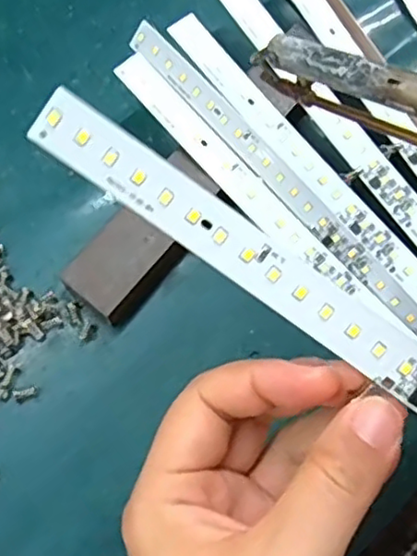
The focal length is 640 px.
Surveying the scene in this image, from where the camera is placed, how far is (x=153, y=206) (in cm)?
19.0

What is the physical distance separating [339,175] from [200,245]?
5.93 inches

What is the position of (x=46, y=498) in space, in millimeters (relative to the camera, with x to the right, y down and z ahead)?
(-71, 95, 289)

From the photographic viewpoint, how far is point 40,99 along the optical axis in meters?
0.350

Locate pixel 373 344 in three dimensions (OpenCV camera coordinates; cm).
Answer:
(5.0, 2.0, 20.0)

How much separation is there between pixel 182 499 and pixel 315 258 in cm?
14.5

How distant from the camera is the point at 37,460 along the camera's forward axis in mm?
293

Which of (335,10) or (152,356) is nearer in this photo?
(152,356)

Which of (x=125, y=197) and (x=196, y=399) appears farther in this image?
(x=196, y=399)

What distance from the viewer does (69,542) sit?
0.285 meters

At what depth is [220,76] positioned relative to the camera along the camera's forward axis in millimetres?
327

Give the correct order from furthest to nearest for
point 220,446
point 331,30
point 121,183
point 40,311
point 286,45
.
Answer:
1. point 331,30
2. point 40,311
3. point 286,45
4. point 220,446
5. point 121,183

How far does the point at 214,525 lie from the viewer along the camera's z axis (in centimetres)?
19.8

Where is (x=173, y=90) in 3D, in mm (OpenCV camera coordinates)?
(-18, -95, 318)

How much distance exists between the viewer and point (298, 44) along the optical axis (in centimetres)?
23.2

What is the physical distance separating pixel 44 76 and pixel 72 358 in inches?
6.36

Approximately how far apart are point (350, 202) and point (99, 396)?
153 millimetres

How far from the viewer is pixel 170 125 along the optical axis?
0.317m

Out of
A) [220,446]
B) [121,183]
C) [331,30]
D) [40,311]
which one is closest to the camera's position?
[121,183]

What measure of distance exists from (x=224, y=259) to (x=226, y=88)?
162 millimetres

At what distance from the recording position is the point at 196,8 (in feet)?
1.209

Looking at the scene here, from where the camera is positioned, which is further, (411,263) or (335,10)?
(335,10)

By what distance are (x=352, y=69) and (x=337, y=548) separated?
146mm
